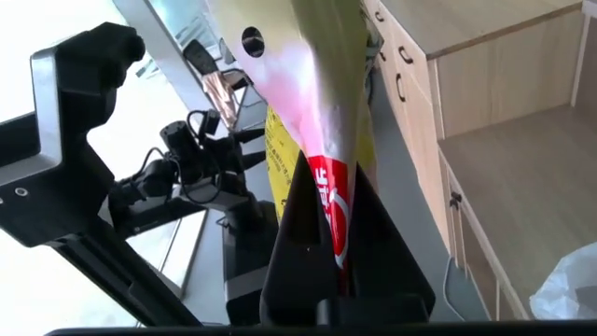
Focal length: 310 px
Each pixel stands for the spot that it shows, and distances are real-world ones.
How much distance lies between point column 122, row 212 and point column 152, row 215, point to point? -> The distance is about 0.063 meters.
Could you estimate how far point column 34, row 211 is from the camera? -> About 0.254 meters from the camera.
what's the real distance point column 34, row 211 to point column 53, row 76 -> About 0.130 meters, straight-line.
